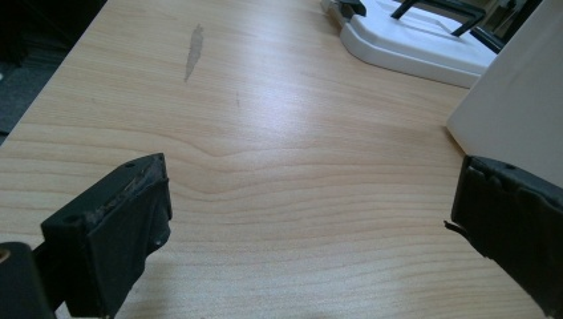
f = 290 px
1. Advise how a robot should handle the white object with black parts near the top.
Grip it gently and keep it level.
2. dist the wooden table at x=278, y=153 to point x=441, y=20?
16.1 inches
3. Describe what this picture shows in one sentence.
Two black gripper fingers are open above a light wood-grain surface, with a white object with black parts at the top and a plain pale object at the right edge.
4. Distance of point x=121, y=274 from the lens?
2.5 inches
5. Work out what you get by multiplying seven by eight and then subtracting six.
50
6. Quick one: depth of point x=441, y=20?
16.9 inches
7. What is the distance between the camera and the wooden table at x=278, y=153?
6.8 inches
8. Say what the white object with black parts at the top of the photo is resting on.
the wood-grain tabletop
